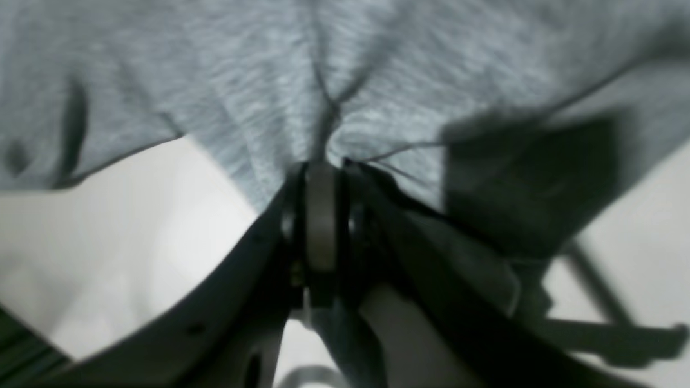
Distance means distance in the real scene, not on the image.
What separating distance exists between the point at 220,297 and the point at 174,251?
118mm

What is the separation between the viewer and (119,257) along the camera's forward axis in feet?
0.579

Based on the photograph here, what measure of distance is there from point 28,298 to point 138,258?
0.325 feet

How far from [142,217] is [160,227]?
0.035 feet

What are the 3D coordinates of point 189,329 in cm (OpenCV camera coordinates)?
(-2.5, 2.2, 5.6)

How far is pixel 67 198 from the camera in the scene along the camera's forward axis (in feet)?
0.580

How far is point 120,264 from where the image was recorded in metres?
0.178

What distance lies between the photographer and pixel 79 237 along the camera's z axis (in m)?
0.181

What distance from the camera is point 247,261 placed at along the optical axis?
0.245 ft

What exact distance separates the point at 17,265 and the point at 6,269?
0.011m

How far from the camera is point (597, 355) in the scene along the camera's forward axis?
119 millimetres

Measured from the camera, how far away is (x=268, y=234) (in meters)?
0.084

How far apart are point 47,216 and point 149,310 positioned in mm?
77

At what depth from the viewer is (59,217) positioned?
0.181 meters

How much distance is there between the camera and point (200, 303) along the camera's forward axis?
0.203 feet

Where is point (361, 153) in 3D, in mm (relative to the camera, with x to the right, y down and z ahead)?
(6, -14, 124)

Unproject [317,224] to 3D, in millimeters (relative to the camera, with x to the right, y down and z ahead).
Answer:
(-7, 8, 93)
